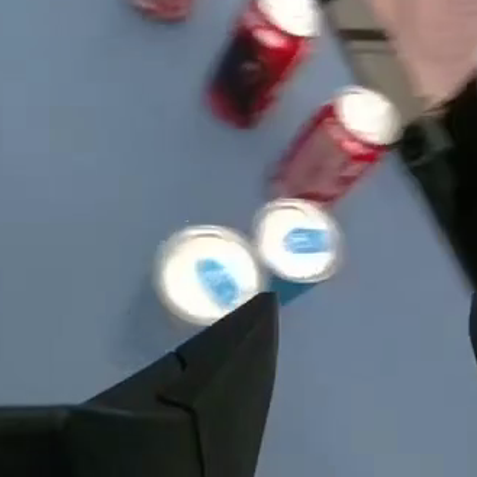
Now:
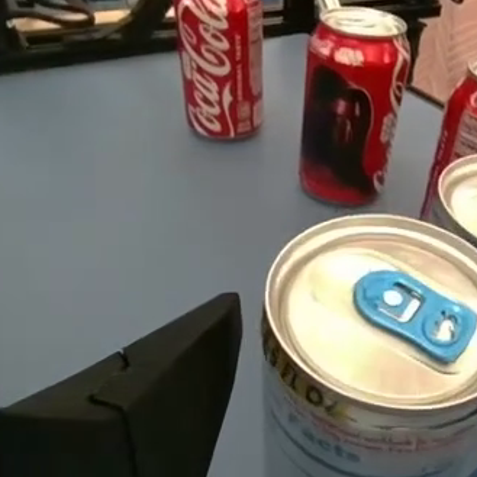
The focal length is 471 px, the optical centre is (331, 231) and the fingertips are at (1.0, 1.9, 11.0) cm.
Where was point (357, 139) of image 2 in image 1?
[251, 88]
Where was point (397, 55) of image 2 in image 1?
[300, 49]
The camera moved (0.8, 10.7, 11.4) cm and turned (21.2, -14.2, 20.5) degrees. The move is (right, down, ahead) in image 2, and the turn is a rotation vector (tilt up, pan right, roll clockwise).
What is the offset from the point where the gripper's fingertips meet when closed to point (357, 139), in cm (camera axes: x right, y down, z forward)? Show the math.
Same point in image 1: (251, 88)
Lens distortion: small
Without the rotation = (251, 88) rotated by (-21.2, 14.2, -20.5) degrees = (356, 279)
Shift in y = 279 - 139 = 140 px
Pixels from centre = 279 - 231 = 48 px
Depth = (focal length * move down - pixels from centre * move ahead) / shift = (471 * 10.7 - 48 * 11.4) / 140 = (5039.7 - 547.2) / 140 = 4492.5 / 140 = 32.1 cm
Right of the camera = (x - centre x) * depth / focal length = (357 - 331) * 32.1 / 471 = 1.8 cm
Down from the camera = (y - centre y) * depth / focal length = (139 - 231) * 32.1 / 471 = -6.3 cm
Offset = (right, down, depth) - fingertips = (1.8, -6.3, 32.1) - (1.0, 1.9, 11.0) = (0.8, -8.2, 21.1) cm
Is that point where the fingertips would close? no
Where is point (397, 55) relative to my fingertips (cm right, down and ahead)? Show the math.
Same point in image 1: (300, 49)
Lens distortion: small
Without the rotation = (300, 49) rotated by (-21.2, 14.2, -20.5) degrees = (386, 229)
Shift in y = 229 - 55 = 174 px
Pixels from centre = 229 - 231 = -2 px
Depth = (focal length * move down - pixels from centre * move ahead) / shift = (471 * 10.7 - (-2) * 11.4) / 174 = (5039.7 - (-22.8)) / 174 = 5062.5 / 174 = 29.1 cm
Right of the camera = (x - centre x) * depth / focal length = (397 - 331) * 29.1 / 471 = 4.1 cm
Down from the camera = (y - centre y) * depth / focal length = (55 - 231) * 29.1 / 471 = -10.9 cm
Offset = (right, down, depth) - fingertips = (4.1, -10.9, 29.1) - (1.0, 1.9, 11.0) = (3.1, -12.8, 18.1) cm
Is that point where the fingertips would close? no
